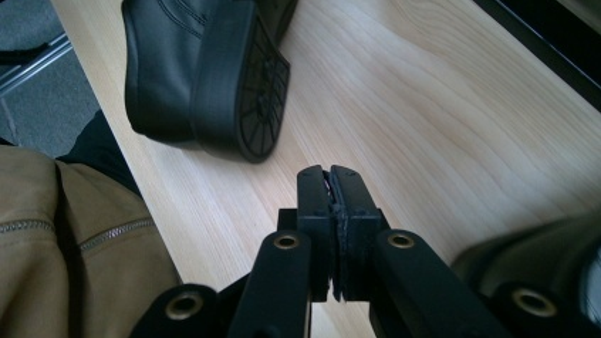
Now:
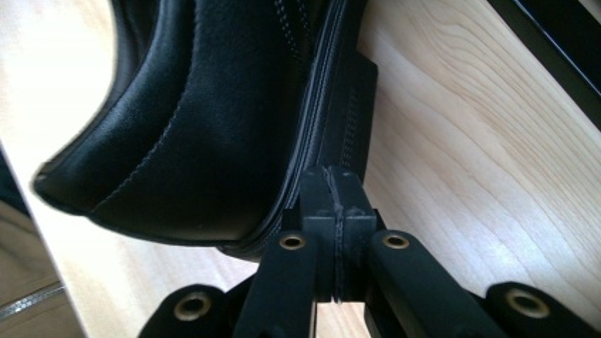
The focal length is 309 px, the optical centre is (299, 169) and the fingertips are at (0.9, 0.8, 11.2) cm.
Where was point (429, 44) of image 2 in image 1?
[407, 17]
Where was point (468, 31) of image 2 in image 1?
[437, 5]
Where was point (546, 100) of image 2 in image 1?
[516, 59]
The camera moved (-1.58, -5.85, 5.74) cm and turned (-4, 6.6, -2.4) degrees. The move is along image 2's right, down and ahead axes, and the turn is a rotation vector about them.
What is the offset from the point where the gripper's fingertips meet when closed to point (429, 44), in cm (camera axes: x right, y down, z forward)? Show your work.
In image 1: (407, 17)
Lens distortion: small
Corrected for the turn = (407, 17) rotated by (4, -6.6, 2.4) degrees = (378, -1)
Parallax in x = 378 - 429 = -51 px
Pixels from centre = 378 - 299 = 79 px
Depth = (focal length · move right - pixels from centre · move ahead) / parallax = (309 · (-1.58) - 79 · 5.74) / (-51) = (-488.22 - 453.46) / (-51) = -941.68 / (-51) = 18.5 cm
Right of the camera = (x - centre x) · depth / focal length = (429 - 299) · 18.5 / 309 = 7.8 cm
Down from the camera = (y - centre y) · depth / focal length = (44 - 169) · 18.5 / 309 = -7.5 cm
From the fingertips = (right, down, depth) - fingertips = (7.8, -7.5, 18.5) - (0.9, 0.8, 11.2) = (6.9, -8.3, 7.3) cm
Between the fingers? no
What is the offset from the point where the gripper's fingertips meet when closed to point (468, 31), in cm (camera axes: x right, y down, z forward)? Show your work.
In image 1: (437, 5)
Lens distortion: small
Corrected for the turn = (437, 5) rotated by (4, -6.6, 2.4) degrees = (408, -10)
Parallax in x = 408 - 468 = -60 px
Pixels from centre = 408 - 299 = 109 px
Depth = (focal length · move right - pixels from centre · move ahead) / parallax = (309 · (-1.58) - 109 · 5.74) / (-60) = (-488.22 - 625.66) / (-60) = -1113.88 / (-60) = 18.6 cm
Right of the camera = (x - centre x) · depth / focal length = (468 - 299) · 18.6 / 309 = 10.2 cm
Down from the camera = (y - centre y) · depth / focal length = (31 - 169) · 18.6 / 309 = -8.3 cm
From the fingertips = (right, down, depth) - fingertips = (10.2, -8.3, 18.6) - (0.9, 0.8, 11.2) = (9.3, -9.1, 7.4) cm
Between the fingers? no
